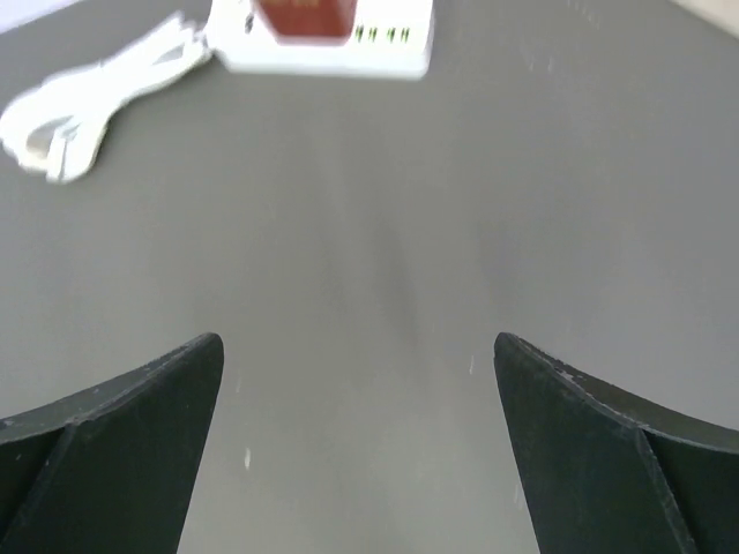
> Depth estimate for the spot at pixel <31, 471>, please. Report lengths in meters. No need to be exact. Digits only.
0.06
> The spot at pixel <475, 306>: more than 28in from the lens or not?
no
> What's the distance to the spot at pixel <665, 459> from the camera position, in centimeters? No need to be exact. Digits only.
7
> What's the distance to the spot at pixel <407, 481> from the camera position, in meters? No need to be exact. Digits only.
0.30
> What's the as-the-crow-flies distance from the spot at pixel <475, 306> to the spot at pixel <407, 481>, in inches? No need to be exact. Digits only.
5
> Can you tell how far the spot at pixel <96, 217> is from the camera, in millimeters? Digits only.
360
